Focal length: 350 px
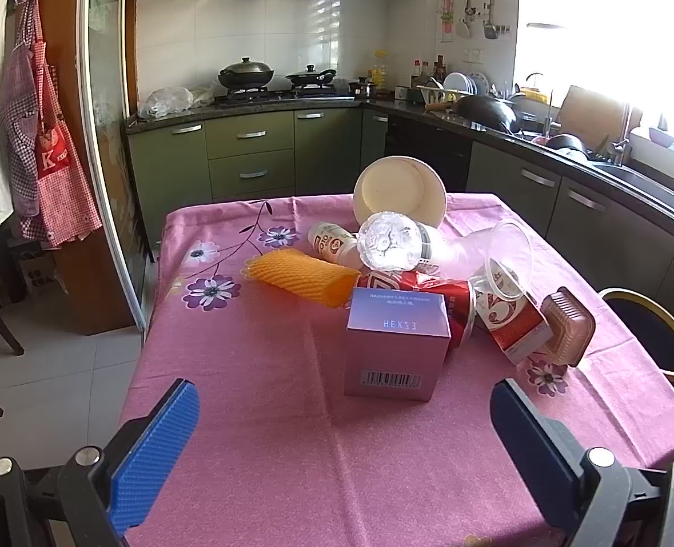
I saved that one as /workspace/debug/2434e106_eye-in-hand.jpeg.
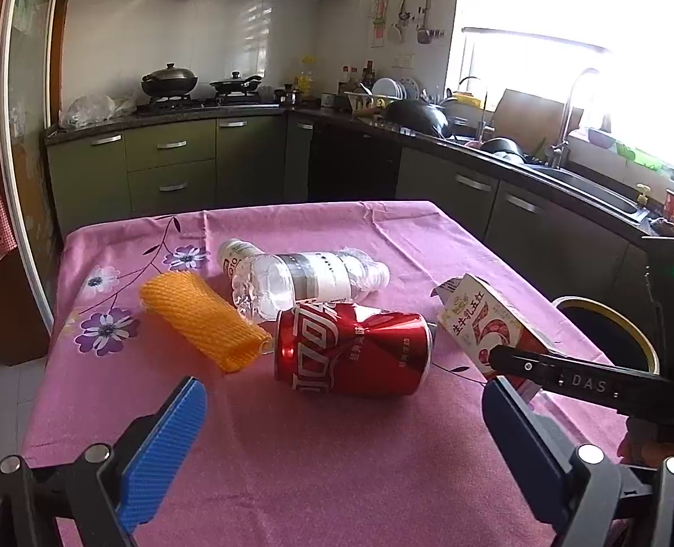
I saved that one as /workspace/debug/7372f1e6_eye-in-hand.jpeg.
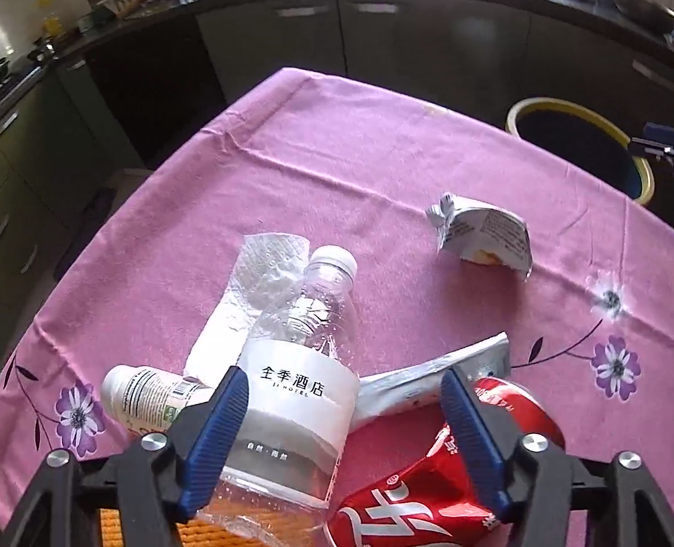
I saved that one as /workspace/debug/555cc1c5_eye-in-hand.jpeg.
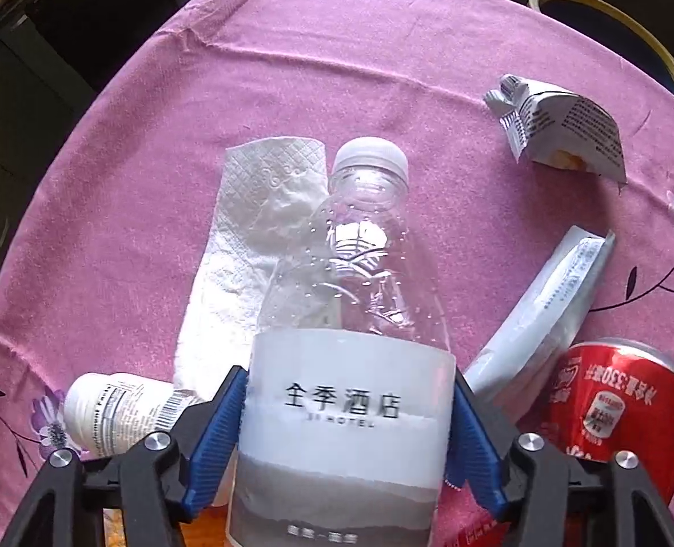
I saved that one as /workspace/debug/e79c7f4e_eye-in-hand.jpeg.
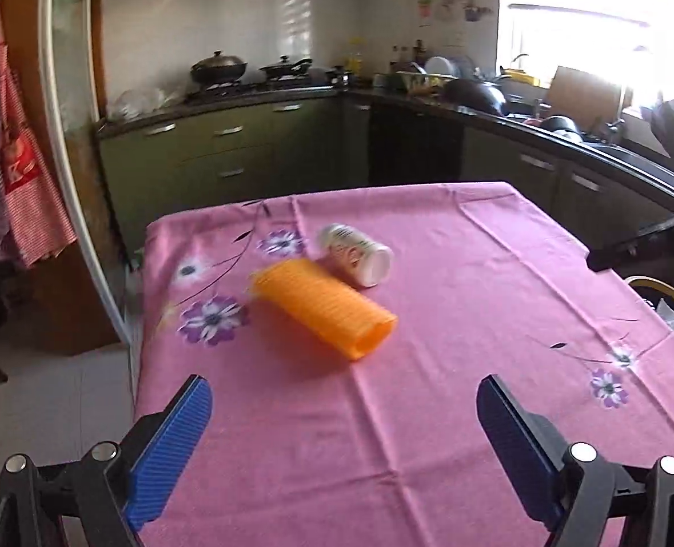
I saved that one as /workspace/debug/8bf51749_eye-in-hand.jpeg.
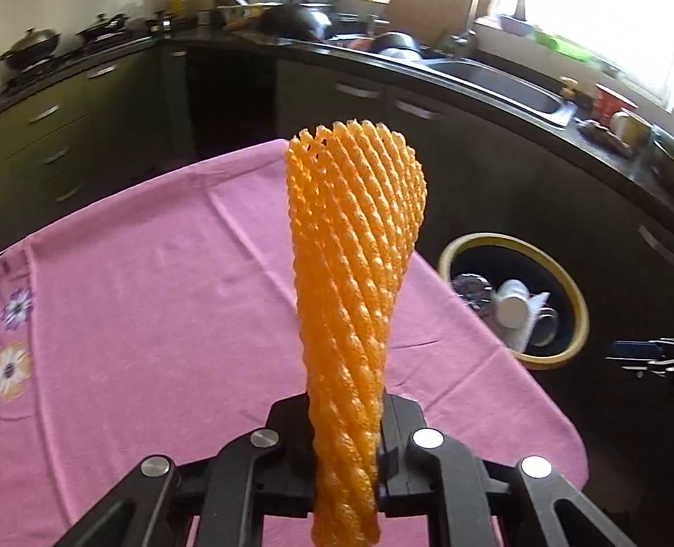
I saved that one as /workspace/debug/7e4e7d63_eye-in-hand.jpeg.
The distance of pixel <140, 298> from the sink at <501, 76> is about 43 inches.
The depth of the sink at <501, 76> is 34 inches.
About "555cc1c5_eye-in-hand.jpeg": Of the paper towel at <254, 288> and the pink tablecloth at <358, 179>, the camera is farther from the pink tablecloth.
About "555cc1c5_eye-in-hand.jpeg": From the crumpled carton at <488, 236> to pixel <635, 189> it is 14 inches.
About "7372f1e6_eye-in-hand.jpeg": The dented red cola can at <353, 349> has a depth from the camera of 9 inches.
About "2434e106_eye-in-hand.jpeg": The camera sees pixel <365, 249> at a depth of 13 inches.
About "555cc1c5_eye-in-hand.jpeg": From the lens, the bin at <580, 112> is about 16 inches away.
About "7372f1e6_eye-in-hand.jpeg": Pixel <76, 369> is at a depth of 10 inches.
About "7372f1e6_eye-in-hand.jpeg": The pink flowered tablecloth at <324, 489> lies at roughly 8 inches from the camera.
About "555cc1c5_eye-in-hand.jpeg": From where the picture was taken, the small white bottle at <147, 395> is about 7 inches away.
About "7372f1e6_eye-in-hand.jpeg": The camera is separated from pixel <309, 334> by 9 inches.
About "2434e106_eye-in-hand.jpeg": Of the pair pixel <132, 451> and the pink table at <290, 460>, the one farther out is the pink table at <290, 460>.
